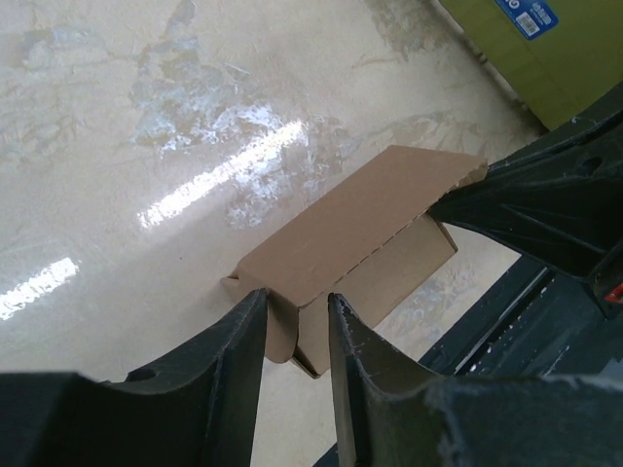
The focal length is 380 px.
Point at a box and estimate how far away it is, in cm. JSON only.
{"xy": [366, 243], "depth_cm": 15.3}
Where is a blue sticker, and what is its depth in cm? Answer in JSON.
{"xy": [532, 17], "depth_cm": 28.5}
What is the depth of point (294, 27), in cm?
30.2
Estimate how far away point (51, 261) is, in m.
0.23
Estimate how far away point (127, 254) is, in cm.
24.9
